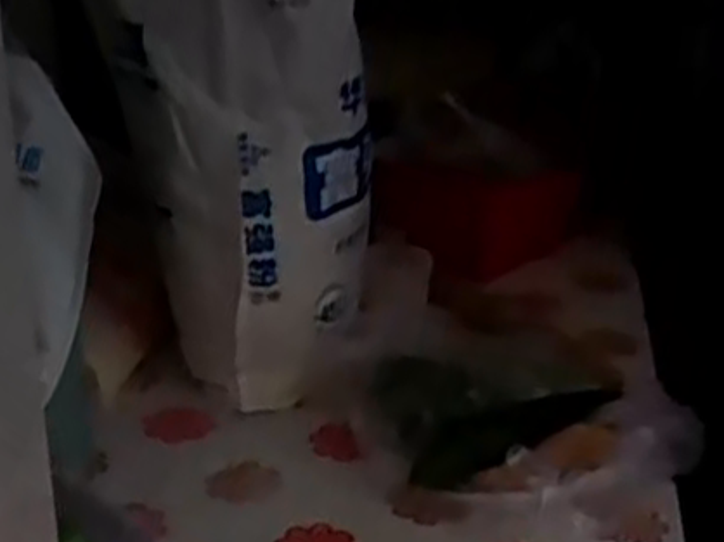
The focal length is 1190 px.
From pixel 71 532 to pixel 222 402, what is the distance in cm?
23.6

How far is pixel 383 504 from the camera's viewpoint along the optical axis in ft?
2.669

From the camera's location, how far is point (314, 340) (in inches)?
35.63

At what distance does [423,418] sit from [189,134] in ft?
0.880

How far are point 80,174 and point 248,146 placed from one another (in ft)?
0.566

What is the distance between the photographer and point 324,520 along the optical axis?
796mm

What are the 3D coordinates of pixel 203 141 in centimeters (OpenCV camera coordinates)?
(-11.6, -9.5, 86.6)

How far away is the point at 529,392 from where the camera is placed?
2.823 feet

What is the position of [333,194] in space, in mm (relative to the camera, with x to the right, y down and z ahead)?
(-21, -55, 859)

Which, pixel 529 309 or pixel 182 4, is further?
pixel 529 309

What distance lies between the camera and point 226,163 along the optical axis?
862 millimetres

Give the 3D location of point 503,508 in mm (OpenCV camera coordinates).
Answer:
(92, 156, 782)

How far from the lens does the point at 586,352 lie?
0.924 metres

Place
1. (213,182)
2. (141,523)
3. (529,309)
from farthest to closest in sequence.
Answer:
(529,309) → (213,182) → (141,523)

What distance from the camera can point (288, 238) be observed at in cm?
87.4

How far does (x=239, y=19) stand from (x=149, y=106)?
12.3 cm

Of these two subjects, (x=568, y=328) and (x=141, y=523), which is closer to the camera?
(x=141, y=523)

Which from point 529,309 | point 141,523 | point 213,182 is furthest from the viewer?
point 529,309

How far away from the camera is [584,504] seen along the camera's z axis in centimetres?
76.9

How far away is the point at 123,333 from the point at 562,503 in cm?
38.9

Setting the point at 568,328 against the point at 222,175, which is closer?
the point at 222,175

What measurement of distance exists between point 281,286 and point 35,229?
249mm

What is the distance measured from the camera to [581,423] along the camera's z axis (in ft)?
2.717
